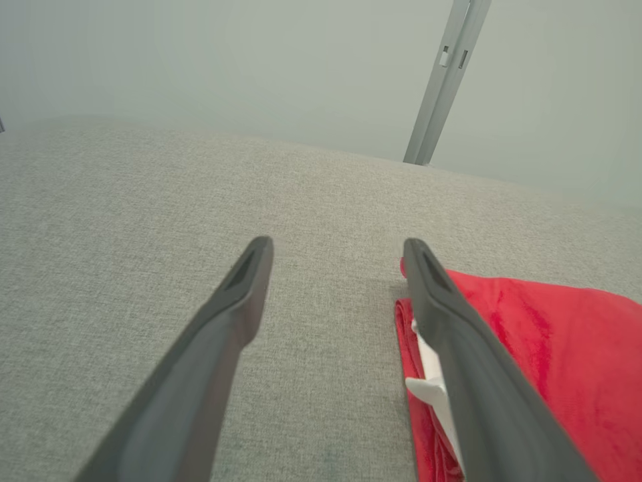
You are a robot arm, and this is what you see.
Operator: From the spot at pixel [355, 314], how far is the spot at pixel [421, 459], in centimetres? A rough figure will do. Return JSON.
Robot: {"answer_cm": 9}
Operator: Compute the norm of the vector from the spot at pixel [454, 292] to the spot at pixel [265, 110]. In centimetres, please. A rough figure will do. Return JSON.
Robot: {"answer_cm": 73}
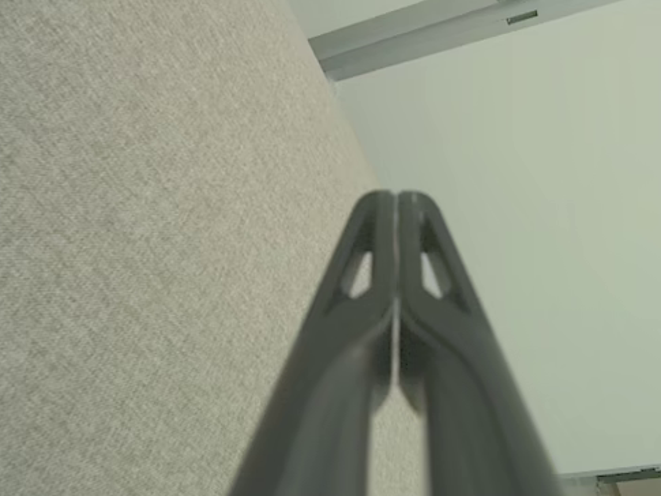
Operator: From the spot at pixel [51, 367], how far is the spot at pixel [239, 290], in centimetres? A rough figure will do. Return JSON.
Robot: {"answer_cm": 10}
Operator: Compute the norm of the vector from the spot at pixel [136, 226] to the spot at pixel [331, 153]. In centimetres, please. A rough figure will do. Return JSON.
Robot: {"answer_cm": 20}
